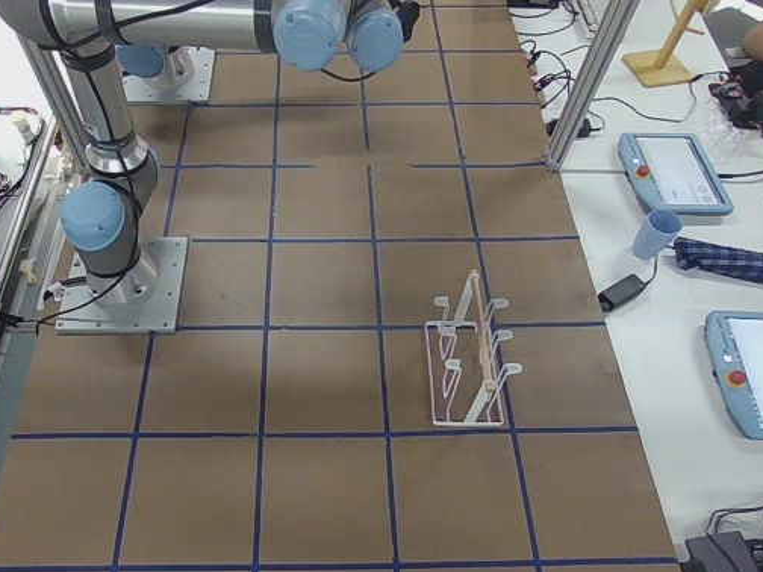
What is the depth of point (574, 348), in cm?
114.9
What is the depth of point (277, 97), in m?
1.559
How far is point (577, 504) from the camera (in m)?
0.991
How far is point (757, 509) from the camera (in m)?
1.049
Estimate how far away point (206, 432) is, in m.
1.066
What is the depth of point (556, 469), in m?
1.026
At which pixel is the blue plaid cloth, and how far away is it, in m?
(691, 253), 1.332 m
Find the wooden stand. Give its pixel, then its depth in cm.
(657, 67), 171.1 cm
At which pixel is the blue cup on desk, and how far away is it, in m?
(657, 227), 1.295 m
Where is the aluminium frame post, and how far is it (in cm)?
(603, 53), 114.1 cm
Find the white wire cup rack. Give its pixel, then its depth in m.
(467, 377), 1.117 m
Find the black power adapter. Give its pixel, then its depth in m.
(609, 297), 1.274 m
